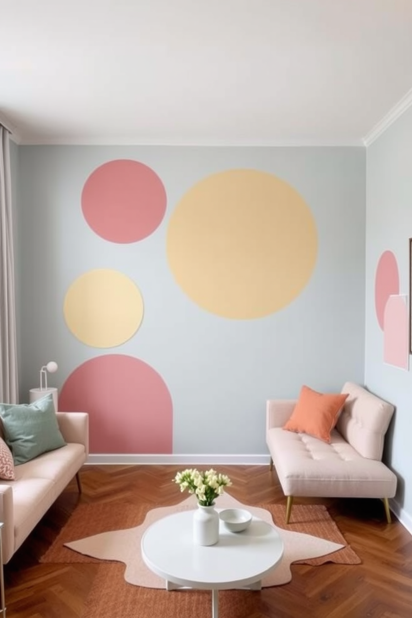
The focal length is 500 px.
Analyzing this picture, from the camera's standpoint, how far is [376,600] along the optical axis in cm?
245

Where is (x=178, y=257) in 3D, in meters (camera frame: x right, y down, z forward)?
(-0.24, -0.46, 4.41)

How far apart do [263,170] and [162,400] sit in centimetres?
222

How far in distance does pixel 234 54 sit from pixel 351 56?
2.22ft

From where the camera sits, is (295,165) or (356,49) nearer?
(356,49)

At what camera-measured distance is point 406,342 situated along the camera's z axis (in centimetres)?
345

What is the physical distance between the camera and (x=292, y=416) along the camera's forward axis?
4043 mm

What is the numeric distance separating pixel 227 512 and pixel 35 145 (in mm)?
3489

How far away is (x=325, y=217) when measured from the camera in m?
4.41

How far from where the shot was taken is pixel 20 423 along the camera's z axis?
329 centimetres

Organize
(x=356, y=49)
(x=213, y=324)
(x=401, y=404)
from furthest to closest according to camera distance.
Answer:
1. (x=213, y=324)
2. (x=401, y=404)
3. (x=356, y=49)

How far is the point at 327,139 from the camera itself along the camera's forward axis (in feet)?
14.3

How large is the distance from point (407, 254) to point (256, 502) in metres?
2.05

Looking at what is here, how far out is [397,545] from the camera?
3.02 m

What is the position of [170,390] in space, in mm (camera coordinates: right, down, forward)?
(-317, 717, 4418)

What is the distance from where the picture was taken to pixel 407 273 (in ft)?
11.3

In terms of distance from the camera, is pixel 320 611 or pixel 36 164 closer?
pixel 320 611

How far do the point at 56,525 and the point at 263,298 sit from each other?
2.40 m

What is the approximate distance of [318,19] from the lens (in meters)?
2.49

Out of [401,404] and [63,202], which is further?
[63,202]

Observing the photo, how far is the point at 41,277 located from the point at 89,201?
79cm

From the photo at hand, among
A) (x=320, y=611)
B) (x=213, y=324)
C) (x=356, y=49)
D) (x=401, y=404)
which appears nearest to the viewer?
(x=320, y=611)

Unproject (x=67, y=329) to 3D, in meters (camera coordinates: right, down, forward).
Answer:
(-1.22, 0.18, 4.43)
